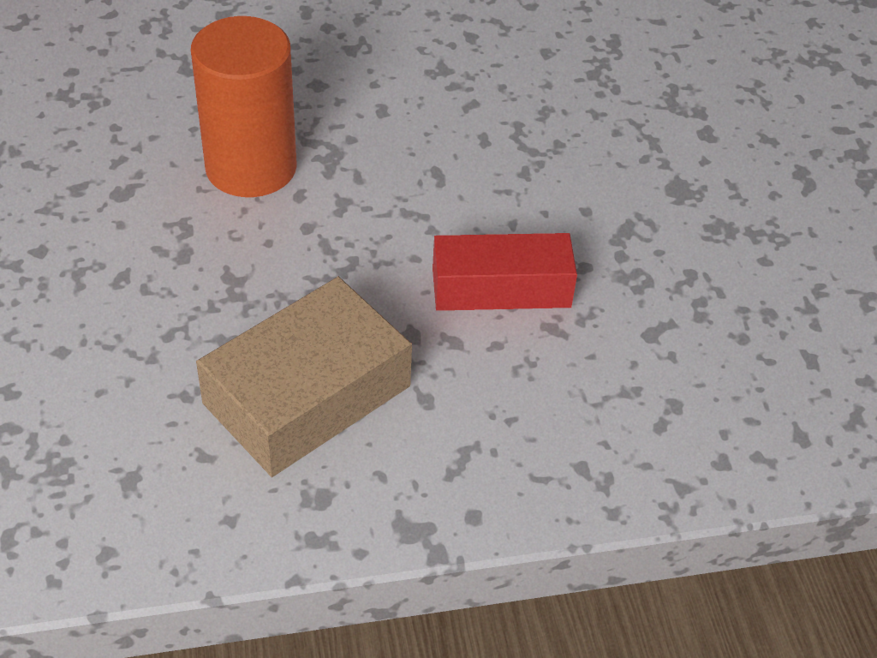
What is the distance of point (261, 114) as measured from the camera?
537mm

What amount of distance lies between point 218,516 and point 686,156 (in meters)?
0.262

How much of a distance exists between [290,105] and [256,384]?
0.132 metres

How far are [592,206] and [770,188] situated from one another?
0.079 meters

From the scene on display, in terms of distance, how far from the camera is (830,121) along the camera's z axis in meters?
0.616

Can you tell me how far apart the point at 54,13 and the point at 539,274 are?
0.918 feet

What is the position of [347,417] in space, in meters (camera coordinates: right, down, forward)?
(-0.033, 0.032, 0.491)

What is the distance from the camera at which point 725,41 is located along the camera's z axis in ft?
2.133

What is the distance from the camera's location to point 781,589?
1245mm

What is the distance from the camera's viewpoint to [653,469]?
1.610 ft

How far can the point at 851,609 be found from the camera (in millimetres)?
1234

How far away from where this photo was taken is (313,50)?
2.078 feet

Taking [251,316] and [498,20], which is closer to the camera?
[251,316]

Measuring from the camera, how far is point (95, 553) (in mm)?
460

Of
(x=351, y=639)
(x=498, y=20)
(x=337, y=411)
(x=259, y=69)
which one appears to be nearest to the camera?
(x=337, y=411)

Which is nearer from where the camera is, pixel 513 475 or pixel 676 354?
pixel 513 475

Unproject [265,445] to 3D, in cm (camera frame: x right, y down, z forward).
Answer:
(-5.9, 4.0, 46.9)

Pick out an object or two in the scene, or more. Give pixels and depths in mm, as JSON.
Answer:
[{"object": "block", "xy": [504, 272], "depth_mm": 522}, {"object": "box", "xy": [305, 374], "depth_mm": 478}]
